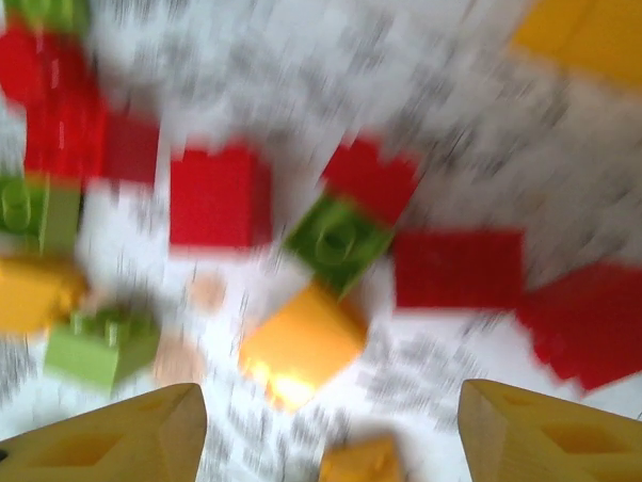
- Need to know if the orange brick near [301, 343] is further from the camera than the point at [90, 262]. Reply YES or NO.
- NO
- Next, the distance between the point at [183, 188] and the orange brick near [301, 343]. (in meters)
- About 0.072m, straight-line.
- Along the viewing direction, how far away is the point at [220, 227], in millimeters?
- Somewhere near 154mm.
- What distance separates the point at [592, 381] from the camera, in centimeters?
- That's 13.9cm.
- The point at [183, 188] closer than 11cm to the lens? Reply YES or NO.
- NO
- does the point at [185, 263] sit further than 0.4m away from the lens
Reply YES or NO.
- NO
